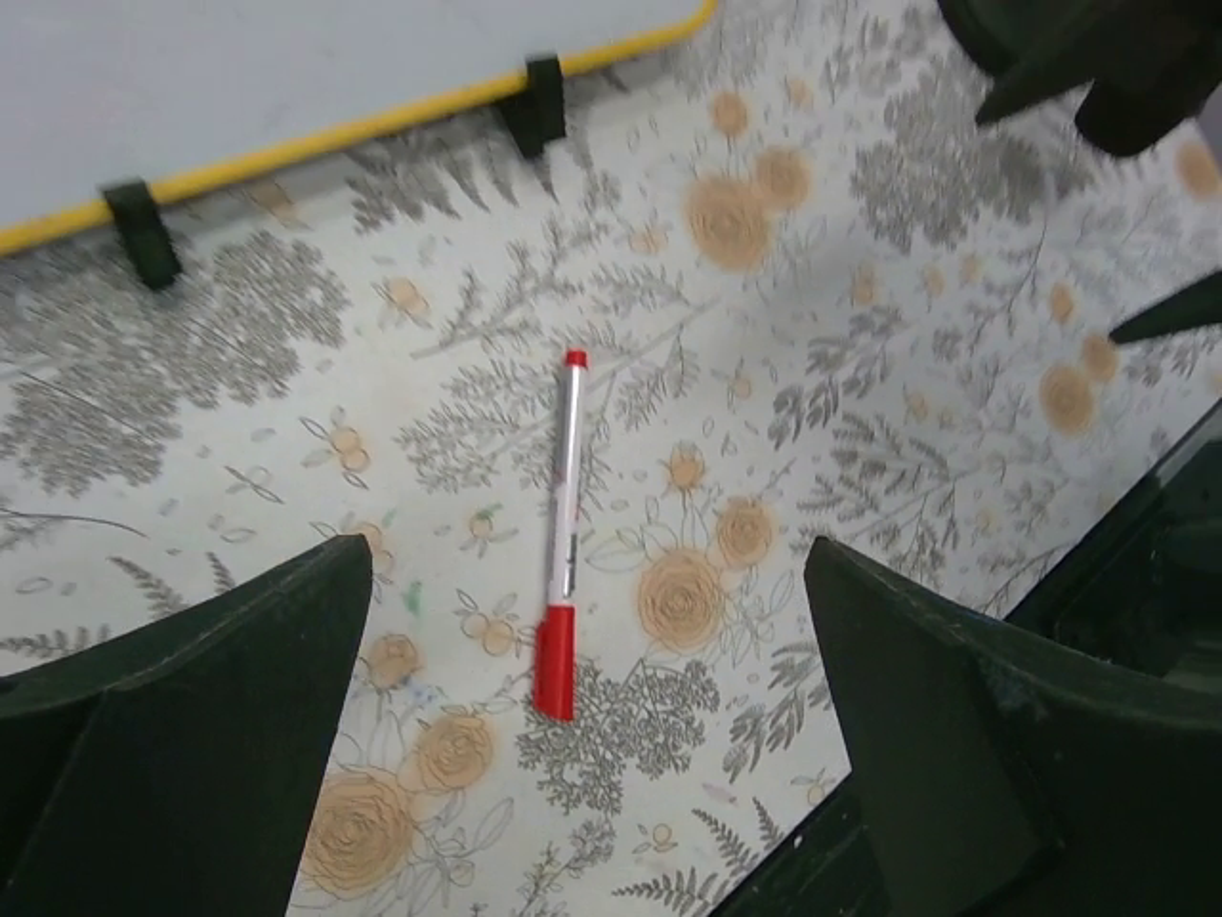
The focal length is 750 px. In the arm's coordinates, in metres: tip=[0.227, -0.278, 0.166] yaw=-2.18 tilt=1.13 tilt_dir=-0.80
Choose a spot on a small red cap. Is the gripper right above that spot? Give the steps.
Small red cap: at (554, 639)
Spot straight below the gripper: (447, 589)
Offset right in the picture ≈ 0.038 m
Offset up in the picture ≈ -0.018 m
Picture right, in the arm's axes = (cos(yaw), sin(yaw)) = (cos(-2.18), sin(-2.18)) = (-0.572, -0.820)
Picture up, in the arm's axes = (-sin(yaw), cos(yaw)) = (0.820, -0.572)
Move = offset right × picture right + offset up × picture up = 0.038 × (-0.572, -0.820) + (-0.018) × (0.820, -0.572) = (-0.036, -0.021) m
New position = tip + move = (0.227, -0.278) + (-0.036, -0.021) = (0.191, -0.299) m
Length of the move = √((-0.036)² + (-0.021)²) = 0.042 m
Lined up (within 0.02 m)? 0.042 ≥ 0.02, so no
